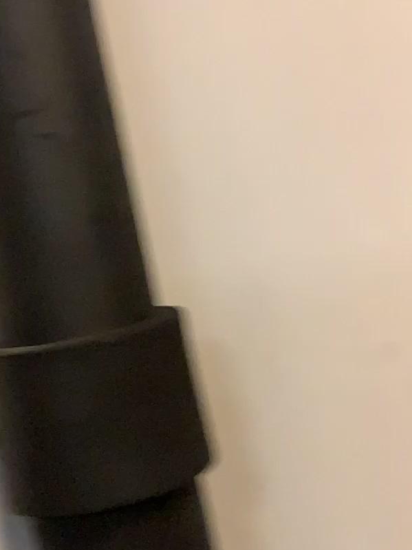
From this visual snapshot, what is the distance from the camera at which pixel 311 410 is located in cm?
117

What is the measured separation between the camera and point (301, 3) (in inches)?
42.5

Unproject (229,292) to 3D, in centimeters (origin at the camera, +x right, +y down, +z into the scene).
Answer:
(2, 2, 118)

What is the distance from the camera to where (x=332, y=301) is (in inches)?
44.6

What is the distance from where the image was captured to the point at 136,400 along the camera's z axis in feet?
3.05

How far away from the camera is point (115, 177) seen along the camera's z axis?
96 cm

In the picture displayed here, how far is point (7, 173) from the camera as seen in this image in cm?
92

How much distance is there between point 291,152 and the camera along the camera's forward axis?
1117 mm

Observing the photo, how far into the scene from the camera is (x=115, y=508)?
94cm

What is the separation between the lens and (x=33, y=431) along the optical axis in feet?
3.04

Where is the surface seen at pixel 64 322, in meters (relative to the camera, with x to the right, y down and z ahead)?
(-0.12, 0.04, 0.93)
